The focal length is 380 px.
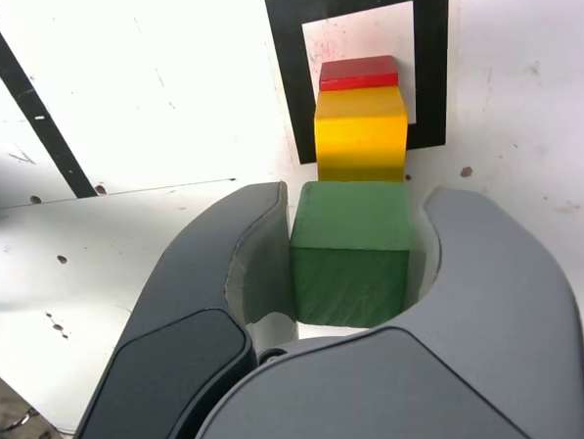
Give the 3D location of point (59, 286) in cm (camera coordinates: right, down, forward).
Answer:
(-23.7, 6.8, 38.3)

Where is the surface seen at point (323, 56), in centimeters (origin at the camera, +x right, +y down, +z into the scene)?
(1.9, -9.7, 22.8)

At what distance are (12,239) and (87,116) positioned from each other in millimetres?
169

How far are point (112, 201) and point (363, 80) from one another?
223 mm

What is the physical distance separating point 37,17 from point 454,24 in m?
0.247

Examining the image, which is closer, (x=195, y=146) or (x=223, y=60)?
(x=223, y=60)

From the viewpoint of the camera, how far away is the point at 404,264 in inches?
4.58

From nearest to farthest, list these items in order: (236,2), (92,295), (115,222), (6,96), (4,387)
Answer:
(236,2)
(6,96)
(115,222)
(92,295)
(4,387)

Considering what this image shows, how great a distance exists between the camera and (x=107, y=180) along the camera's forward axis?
0.978ft

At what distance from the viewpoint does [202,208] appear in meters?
0.304

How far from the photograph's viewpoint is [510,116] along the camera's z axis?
237 millimetres

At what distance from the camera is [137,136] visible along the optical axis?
272mm

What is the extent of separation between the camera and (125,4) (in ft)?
0.728

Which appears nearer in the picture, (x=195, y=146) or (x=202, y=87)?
(x=202, y=87)

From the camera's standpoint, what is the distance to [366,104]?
0.177 m

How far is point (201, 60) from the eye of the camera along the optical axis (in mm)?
236

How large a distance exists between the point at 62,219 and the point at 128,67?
16.1 centimetres

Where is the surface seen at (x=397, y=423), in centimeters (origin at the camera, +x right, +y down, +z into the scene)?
(1.4, 2.7, 5.1)

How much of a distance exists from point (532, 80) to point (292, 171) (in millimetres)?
158

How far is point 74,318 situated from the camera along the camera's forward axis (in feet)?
1.352

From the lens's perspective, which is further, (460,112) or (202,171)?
(202,171)

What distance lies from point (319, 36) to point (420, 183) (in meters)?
0.120

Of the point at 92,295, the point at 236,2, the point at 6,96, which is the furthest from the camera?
the point at 92,295
